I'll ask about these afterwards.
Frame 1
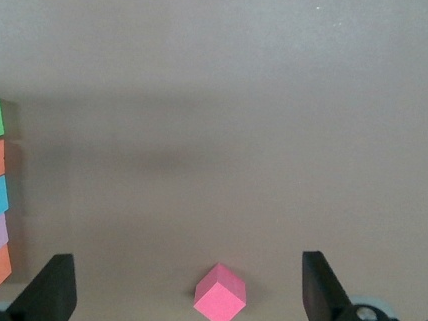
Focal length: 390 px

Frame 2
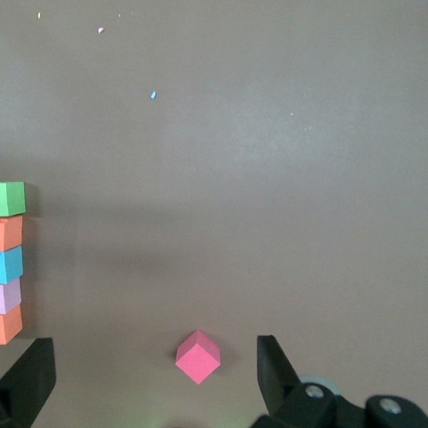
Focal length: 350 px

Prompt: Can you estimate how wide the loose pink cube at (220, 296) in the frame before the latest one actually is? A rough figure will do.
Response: 8cm

